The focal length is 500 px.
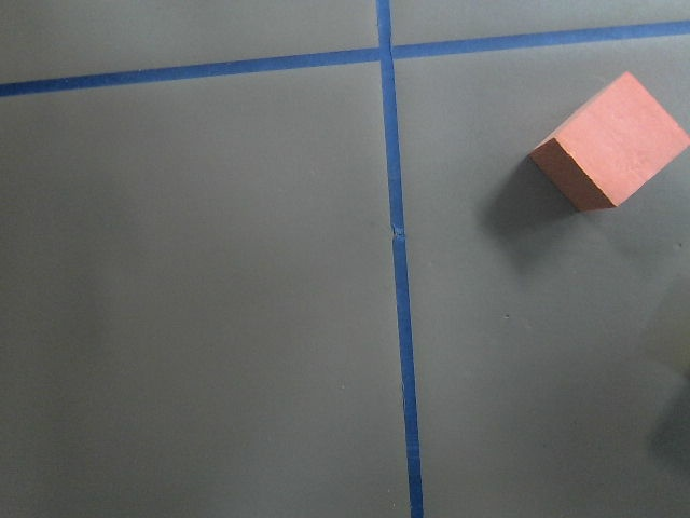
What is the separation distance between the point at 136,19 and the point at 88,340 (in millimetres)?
249

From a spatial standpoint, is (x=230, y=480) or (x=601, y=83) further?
(x=230, y=480)

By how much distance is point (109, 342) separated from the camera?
1.283ft

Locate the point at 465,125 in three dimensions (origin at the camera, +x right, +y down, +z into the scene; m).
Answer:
(0.089, -0.101, 0.372)

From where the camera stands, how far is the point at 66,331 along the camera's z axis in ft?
1.288

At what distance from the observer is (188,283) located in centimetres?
38.7

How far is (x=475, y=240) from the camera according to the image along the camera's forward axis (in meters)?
0.375

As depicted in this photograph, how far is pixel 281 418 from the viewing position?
387mm

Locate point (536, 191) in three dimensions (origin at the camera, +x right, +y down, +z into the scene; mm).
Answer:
(141, -52, 371)

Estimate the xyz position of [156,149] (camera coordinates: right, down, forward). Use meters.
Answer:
(-0.144, -0.086, 0.384)

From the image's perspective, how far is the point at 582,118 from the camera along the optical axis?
0.313 m

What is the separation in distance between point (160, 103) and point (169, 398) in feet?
0.747

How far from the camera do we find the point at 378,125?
1.231ft

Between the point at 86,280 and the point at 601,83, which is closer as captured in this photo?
the point at 601,83

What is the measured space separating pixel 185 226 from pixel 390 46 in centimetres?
20.5

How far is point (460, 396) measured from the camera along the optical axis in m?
0.379

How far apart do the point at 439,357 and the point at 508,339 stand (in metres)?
0.053

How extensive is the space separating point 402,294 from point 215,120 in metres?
0.194

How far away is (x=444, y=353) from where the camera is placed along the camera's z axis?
379mm

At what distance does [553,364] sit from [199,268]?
0.277 metres
